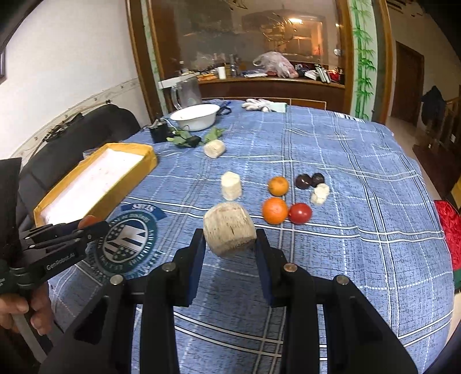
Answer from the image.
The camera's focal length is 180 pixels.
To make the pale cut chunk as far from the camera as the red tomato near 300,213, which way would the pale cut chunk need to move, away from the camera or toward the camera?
away from the camera
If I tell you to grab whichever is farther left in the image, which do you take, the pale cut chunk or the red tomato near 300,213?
the pale cut chunk
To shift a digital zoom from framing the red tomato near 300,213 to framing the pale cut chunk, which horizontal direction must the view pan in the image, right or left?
left
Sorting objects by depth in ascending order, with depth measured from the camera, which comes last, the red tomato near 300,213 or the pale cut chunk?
the red tomato
